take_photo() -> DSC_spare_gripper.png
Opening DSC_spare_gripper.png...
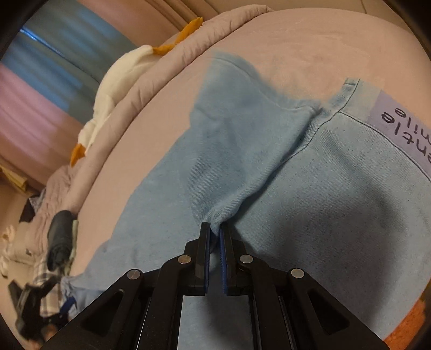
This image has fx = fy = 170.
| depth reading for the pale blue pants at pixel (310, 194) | 10 centimetres |
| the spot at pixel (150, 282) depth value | 6 centimetres |
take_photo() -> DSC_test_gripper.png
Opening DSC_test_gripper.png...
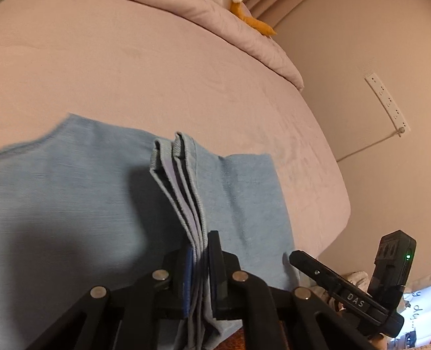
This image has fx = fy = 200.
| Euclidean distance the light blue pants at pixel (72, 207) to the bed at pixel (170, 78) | 23 centimetres |
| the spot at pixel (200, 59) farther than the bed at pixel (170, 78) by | 10 centimetres |
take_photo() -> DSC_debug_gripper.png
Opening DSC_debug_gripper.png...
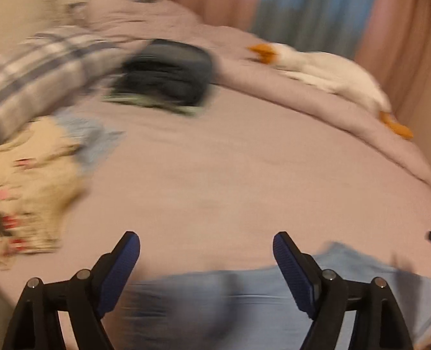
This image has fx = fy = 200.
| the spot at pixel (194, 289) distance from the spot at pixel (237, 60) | 62 centimetres |
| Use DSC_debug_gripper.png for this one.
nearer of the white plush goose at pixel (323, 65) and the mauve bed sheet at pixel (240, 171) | the mauve bed sheet |
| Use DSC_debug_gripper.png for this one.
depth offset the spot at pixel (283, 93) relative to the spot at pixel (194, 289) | 35 centimetres |
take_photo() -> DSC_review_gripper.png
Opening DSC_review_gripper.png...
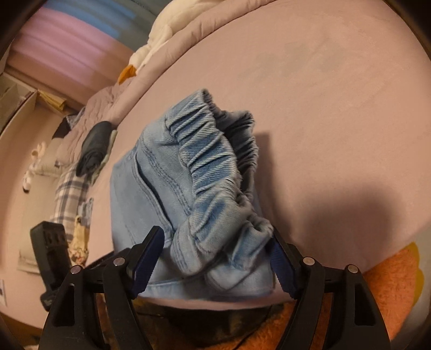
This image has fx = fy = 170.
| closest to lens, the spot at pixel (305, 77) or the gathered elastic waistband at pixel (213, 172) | the gathered elastic waistband at pixel (213, 172) |
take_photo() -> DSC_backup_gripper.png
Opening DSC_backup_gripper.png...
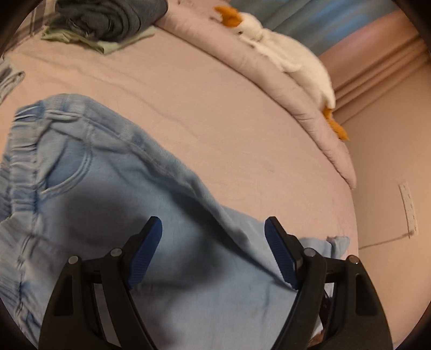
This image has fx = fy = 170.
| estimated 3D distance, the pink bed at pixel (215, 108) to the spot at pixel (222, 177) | 14 centimetres |
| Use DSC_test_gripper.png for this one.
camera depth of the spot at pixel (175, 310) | 6 centimetres |
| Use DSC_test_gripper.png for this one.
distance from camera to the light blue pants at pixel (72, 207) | 12 centimetres |
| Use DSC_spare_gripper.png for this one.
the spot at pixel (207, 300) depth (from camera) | 10 centimetres |
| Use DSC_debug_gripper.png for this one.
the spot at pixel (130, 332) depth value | 13 centimetres |
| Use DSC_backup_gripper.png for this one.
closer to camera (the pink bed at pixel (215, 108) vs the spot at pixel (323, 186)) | the pink bed at pixel (215, 108) |
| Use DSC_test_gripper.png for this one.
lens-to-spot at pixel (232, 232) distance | 18 centimetres |
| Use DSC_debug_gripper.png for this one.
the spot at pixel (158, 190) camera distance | 25 centimetres |
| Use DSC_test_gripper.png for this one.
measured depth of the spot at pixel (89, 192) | 13 centimetres |
